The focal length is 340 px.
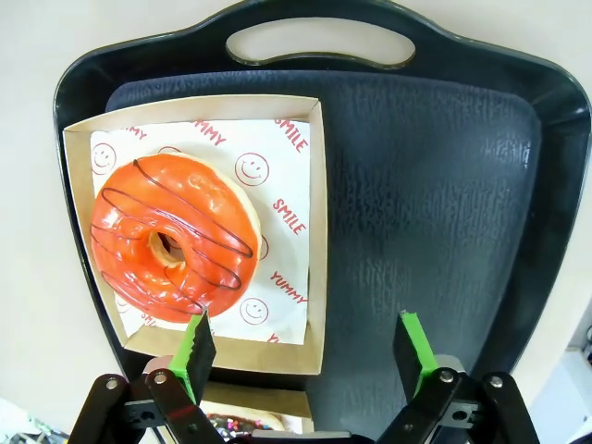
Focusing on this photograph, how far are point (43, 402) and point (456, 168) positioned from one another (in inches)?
22.20

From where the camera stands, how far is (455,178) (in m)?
0.162

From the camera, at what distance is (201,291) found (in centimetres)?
15.4

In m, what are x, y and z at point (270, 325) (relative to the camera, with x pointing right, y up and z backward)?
(-0.018, -0.058, -0.199)

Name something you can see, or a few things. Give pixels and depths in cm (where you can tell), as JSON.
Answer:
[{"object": "glossy red donut", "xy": [172, 238]}, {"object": "paper-lined cardboard box", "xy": [316, 230], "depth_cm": 16.8}]

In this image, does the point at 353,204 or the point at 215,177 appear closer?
the point at 215,177

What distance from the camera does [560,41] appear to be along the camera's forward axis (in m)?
0.123

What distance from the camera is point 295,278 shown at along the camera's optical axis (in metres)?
0.185

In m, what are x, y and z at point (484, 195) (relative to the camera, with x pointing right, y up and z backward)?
(0.100, 0.019, -0.164)

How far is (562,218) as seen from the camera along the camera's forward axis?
0.143 meters

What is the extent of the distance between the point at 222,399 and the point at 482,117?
24.1 cm

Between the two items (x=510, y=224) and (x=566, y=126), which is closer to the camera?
(x=566, y=126)

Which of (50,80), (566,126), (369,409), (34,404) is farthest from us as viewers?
(34,404)

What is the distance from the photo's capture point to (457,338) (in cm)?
20.3

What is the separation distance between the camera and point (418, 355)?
10.6 centimetres

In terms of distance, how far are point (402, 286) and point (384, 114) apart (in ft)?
0.323

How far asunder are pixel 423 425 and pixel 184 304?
12.4 cm

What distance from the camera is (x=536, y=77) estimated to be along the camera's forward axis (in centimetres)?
12.1
